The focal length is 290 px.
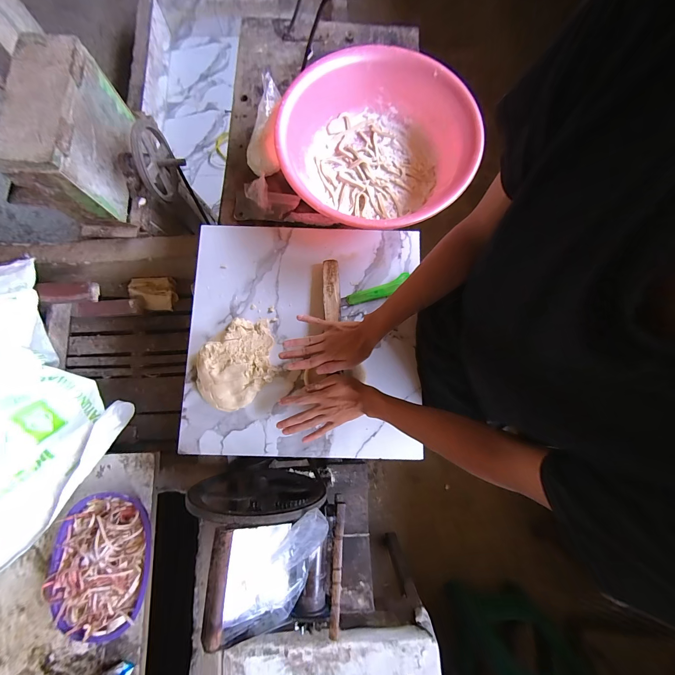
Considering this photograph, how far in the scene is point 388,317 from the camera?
508 mm

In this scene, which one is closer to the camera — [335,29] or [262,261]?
[262,261]

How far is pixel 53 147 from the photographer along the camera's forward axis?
63.5 centimetres

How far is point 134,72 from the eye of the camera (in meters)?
1.50

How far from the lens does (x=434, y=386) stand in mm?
548

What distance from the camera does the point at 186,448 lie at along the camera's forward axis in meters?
0.59

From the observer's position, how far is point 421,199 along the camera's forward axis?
2.252 feet

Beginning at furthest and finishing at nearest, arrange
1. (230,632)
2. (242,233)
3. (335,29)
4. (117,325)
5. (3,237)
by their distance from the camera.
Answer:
(3,237), (117,325), (335,29), (242,233), (230,632)

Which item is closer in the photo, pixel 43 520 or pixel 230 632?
pixel 230 632

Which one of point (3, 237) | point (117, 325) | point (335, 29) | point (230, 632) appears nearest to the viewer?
point (230, 632)

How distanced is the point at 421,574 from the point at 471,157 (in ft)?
4.82

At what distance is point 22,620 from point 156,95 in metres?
2.21

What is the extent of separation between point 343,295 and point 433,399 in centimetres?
28.4

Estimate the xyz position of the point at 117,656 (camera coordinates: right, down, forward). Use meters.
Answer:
(-0.528, 0.764, 0.704)

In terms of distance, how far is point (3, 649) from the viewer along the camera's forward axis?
71.1 centimetres

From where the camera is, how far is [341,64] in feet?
2.13

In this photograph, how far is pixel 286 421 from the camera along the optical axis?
0.55 meters

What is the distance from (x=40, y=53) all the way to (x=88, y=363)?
0.83 m

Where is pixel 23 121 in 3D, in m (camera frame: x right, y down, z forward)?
(-0.686, -0.472, 0.642)

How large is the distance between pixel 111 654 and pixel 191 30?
2800mm

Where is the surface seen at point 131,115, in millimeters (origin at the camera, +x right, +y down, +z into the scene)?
(-623, -670, 887)

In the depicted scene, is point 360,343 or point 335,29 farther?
point 335,29

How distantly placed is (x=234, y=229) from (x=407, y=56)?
0.54m
